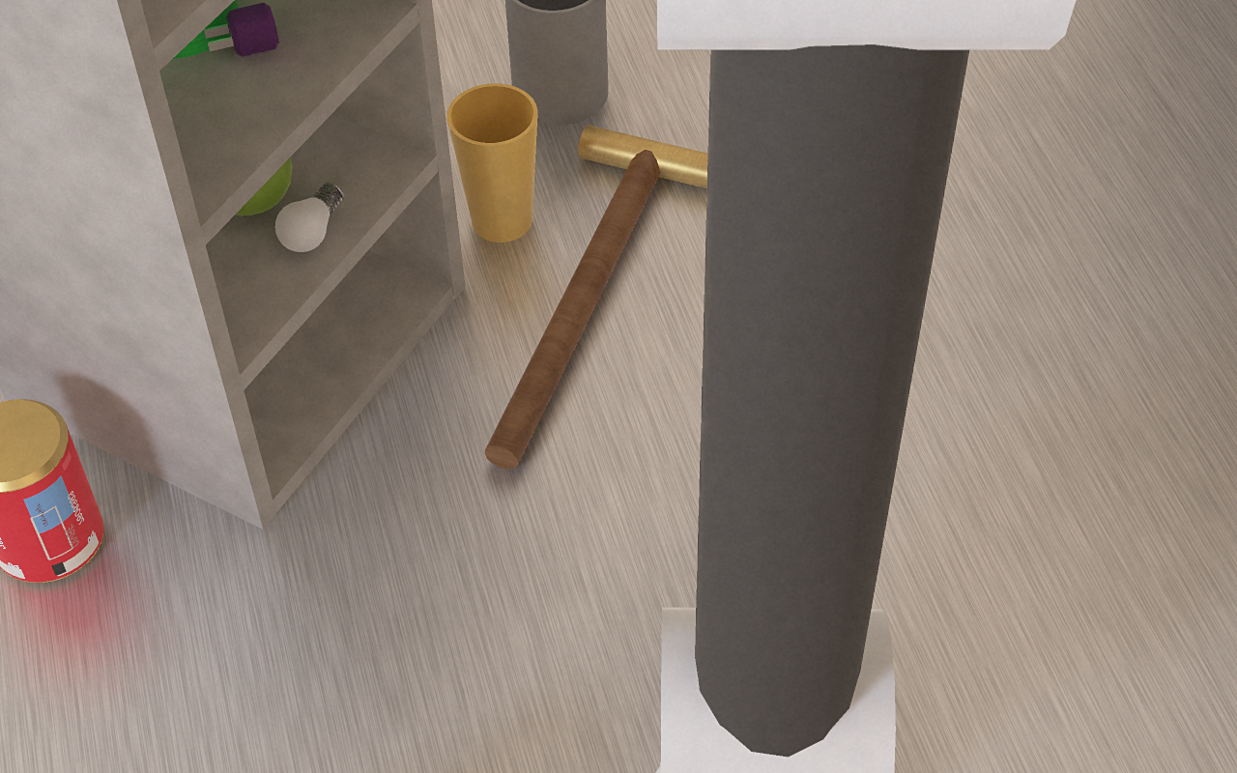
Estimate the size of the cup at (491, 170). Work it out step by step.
True size ≈ 12.0 cm
Endpoints: (491, 83), (491, 241)
Size in the image = 241 − 83 = 158 px
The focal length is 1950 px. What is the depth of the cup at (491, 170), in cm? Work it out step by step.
Depth = focal length × true size ÷ size in the image = 1950 × 12.0 ÷ 158 = 148.1 cm
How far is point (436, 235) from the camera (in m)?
1.40
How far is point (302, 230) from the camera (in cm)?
125.6
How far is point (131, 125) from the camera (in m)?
1.04
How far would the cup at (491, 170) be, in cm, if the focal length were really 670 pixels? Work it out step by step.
Depth = focal length × true size ÷ size in the image = 670 × 12.0 ÷ 158 = 50.9 cm
